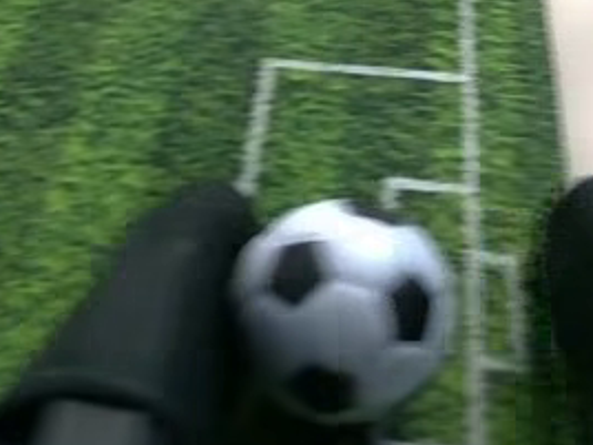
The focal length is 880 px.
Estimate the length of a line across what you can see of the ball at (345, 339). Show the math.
Physical size ≈ 2.4 cm
Endpoints: (338, 199), (350, 422)
Apparent size = sqrt((350 - 338)^2 + (422 - 199)^2) = 223 px
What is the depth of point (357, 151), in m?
0.121
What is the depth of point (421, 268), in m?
0.092
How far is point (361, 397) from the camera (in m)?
0.089
